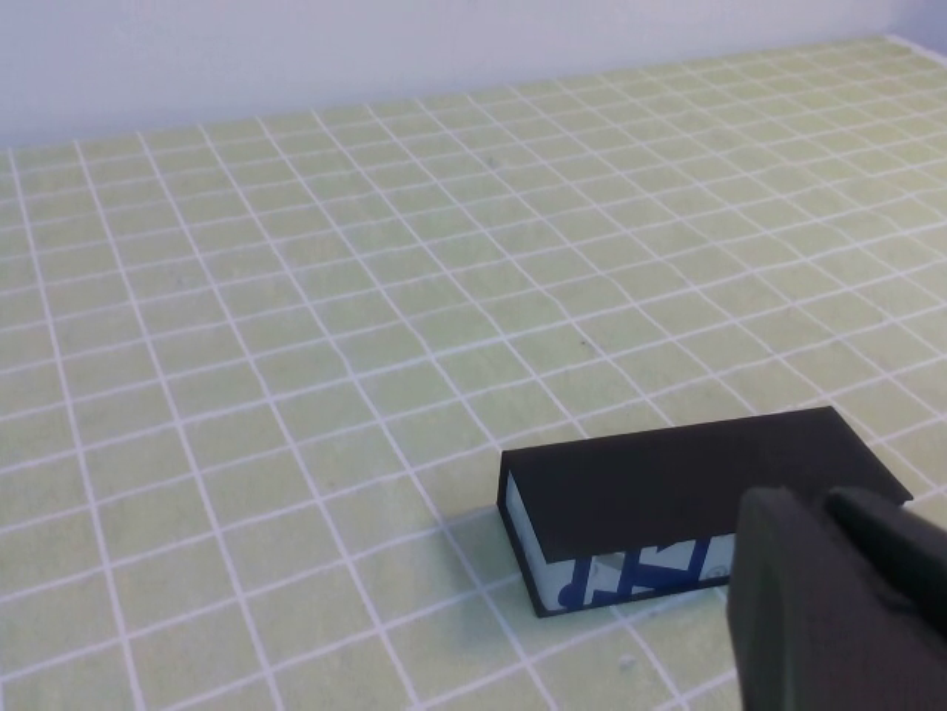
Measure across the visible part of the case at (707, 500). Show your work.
Physical size ≈ 17.1 cm
Edges: (507, 537), (886, 468)
Size in pixels = sqrt((886 - 507)^2 + (537 - 468)^2) = 385 px
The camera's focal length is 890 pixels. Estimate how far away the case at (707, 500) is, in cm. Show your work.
Depth = focal length * physical size / size in pixels = 890 * 17.1 / 385 = 39.5 cm
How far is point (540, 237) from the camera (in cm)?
64.2
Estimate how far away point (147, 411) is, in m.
0.48
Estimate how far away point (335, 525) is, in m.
0.42
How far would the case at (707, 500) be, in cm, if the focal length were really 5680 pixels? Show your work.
Depth = focal length * physical size / size in pixels = 5680 * 17.1 / 385 = 252.3 cm
